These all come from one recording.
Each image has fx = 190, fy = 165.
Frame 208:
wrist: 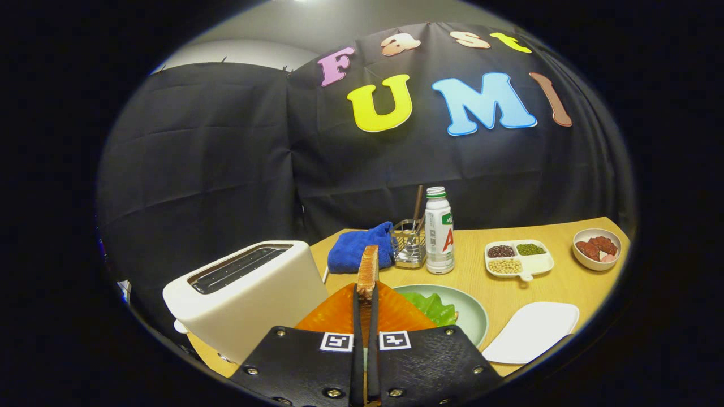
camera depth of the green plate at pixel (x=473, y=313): 7.7 in.
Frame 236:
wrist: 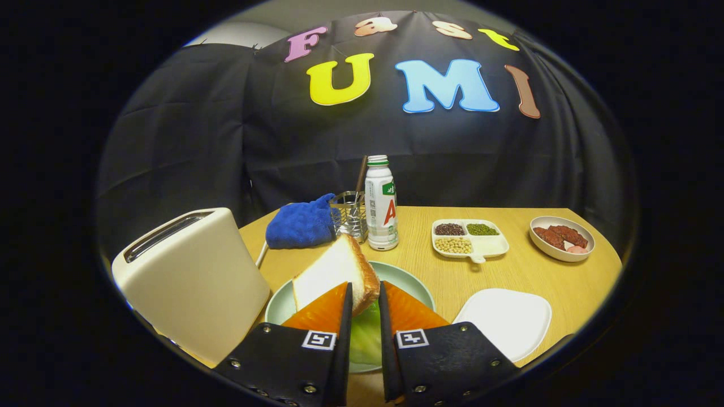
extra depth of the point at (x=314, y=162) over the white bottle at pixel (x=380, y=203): 16.3 in.
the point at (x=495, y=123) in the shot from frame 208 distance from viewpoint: 18.9 in.
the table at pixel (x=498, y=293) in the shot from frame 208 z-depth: 9.4 in.
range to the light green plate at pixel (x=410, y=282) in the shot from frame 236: 9.4 in.
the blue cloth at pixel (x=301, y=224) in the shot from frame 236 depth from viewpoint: 16.4 in.
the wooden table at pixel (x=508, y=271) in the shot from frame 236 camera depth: 9.4 in.
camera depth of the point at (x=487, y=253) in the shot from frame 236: 11.4 in.
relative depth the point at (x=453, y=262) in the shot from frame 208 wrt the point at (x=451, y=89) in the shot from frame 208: -6.1 in.
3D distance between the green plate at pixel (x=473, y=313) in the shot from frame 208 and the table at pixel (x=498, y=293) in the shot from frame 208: 3.7 in.
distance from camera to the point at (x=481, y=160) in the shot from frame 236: 21.9 in.
